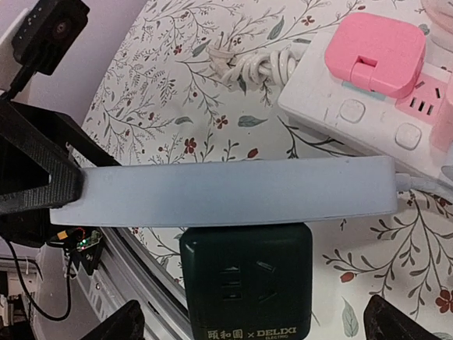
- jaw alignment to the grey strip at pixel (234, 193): left 0.7 cm / up 3.9 cm
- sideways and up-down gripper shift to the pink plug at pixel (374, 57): right 8.0 cm / up 9.7 cm
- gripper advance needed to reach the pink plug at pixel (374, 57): 10.5 cm
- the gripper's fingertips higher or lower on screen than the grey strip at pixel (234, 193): lower
